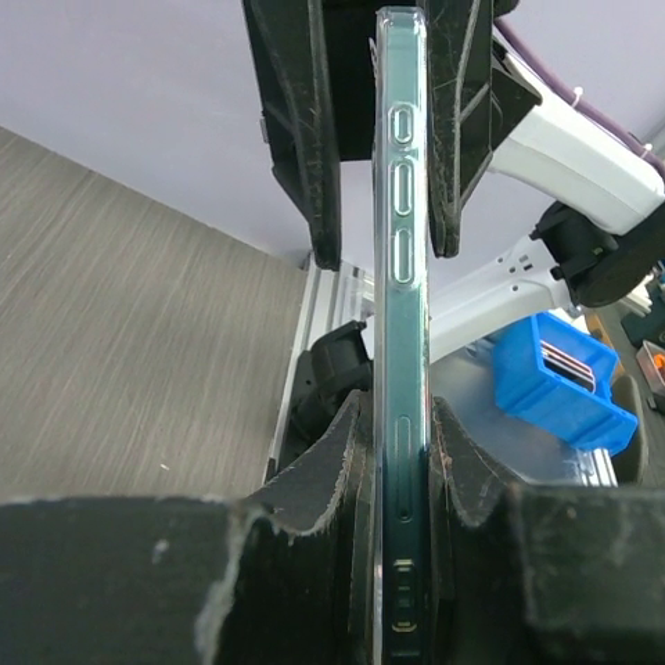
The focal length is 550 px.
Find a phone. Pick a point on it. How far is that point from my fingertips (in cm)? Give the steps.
Where the fingertips would meet: at (399, 402), depth ≈ 14.9 cm
Phone: at (402, 409), depth ≈ 10.3 cm
Forward = object depth − fingertip depth = 10.3 − 14.9 = -4.6 cm
Right of the fingertips ≈ 0.2 cm
Down from the fingertips ≈ -0.4 cm
Straight-line distance = √(forward² + right² + down²) = √((-4.6)² + 0.2² + (-0.4)²) = 4.6 cm
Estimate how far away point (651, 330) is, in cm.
362.3
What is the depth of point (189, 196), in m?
0.737
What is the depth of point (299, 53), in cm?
14.1
